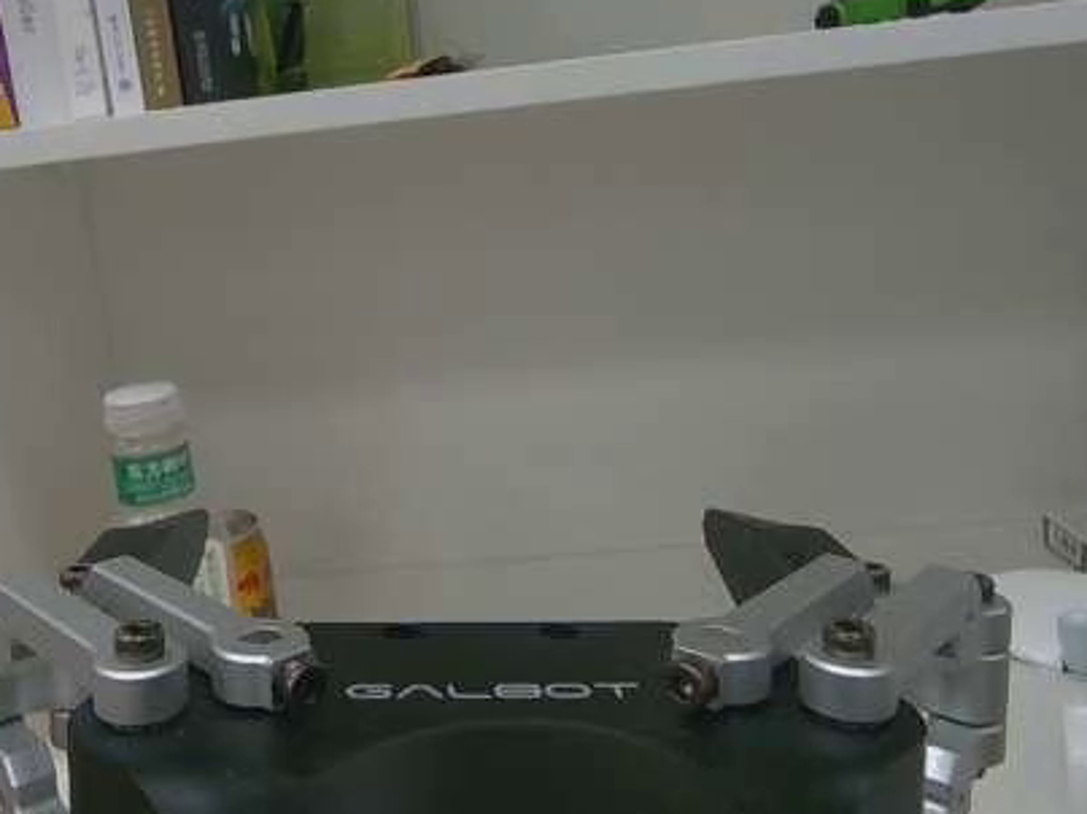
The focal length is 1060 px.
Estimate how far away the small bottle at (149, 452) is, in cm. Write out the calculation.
True span ≈ 4.0 cm
Edges: (112, 457), (189, 447)
Span in pixels = √((189 − 112)² + (457 − 447)²) = 78 px
Distance = focal length × true span ÷ span in pixels = 1060 × 4.0 ÷ 78 = 54.4 cm
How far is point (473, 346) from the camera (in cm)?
74.8
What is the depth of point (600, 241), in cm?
72.6
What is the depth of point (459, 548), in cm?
77.5
